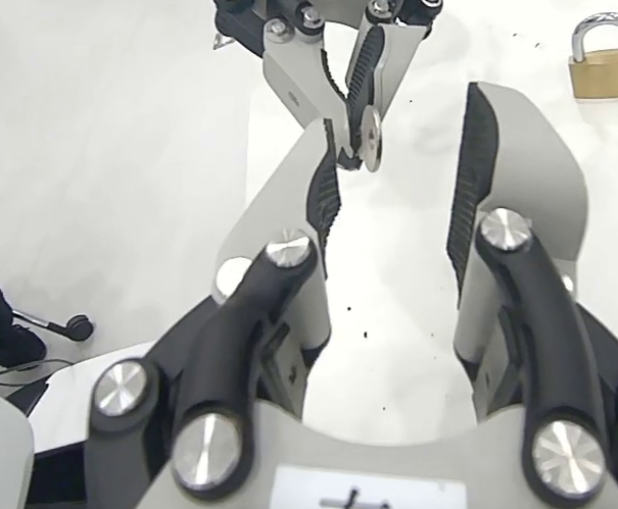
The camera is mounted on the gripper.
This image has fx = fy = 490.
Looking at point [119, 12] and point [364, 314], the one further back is point [119, 12].
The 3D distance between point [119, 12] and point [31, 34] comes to 891 mm.
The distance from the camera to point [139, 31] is 2620 mm.
